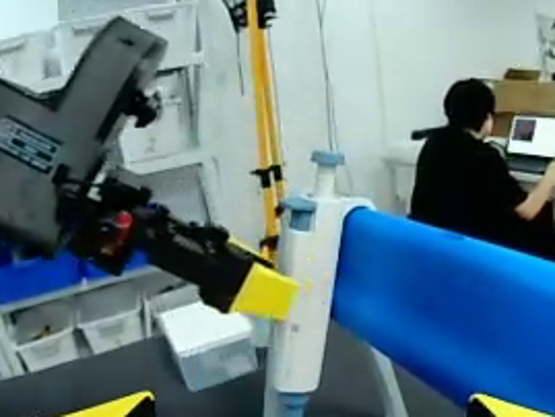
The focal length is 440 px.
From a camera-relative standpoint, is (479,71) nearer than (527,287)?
No

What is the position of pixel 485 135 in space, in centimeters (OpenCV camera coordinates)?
(79.5, -29.7, 153.1)

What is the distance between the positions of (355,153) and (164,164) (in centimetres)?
137.9

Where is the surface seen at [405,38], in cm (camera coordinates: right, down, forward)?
(86.5, -120.4, 279.0)

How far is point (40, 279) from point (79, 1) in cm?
142.5

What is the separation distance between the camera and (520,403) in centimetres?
12.8

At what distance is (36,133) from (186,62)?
171.0 cm

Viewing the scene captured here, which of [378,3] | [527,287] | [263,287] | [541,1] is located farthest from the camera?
[541,1]

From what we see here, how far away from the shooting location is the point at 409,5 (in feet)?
9.065

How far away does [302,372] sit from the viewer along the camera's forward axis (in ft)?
0.803

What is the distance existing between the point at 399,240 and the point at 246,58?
232.4cm

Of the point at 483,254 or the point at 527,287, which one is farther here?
the point at 483,254

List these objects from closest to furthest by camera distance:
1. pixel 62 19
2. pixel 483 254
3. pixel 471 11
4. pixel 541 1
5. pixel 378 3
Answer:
1. pixel 483 254
2. pixel 62 19
3. pixel 378 3
4. pixel 471 11
5. pixel 541 1

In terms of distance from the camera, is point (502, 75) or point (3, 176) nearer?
point (3, 176)

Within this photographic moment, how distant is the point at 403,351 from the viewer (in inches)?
7.62

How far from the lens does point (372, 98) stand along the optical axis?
273.9 cm

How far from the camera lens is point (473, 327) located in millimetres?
156

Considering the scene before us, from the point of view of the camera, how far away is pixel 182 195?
235.9cm

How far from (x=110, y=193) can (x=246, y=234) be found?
90.90 inches

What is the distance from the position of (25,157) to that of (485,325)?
0.656ft

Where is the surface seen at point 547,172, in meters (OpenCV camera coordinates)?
(1.057, -0.164, 1.480)

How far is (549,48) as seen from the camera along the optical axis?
342.9 centimetres

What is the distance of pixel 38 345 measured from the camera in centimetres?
166.9
